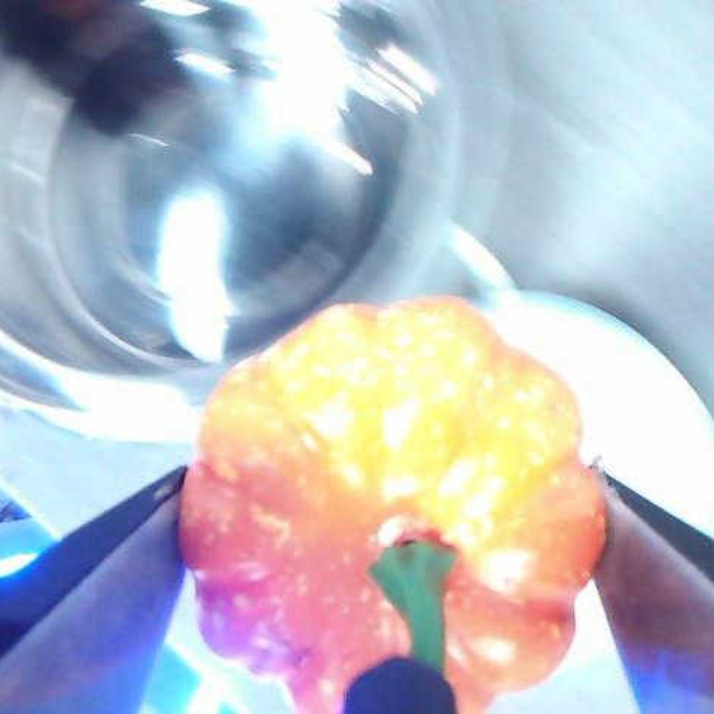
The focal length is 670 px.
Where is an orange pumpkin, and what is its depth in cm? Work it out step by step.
Position in the image: (383, 424)
Edge pixels: (182, 505), (603, 505)
Span in the image = 603 - 182 = 421 px
Physical span ≈ 7.6 cm
Depth = focal length × physical span / span in the image = 670 × 7.6 / 421 = 12.1 cm
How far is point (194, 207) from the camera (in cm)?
35.0
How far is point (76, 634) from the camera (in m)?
0.096
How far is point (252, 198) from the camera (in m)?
0.350
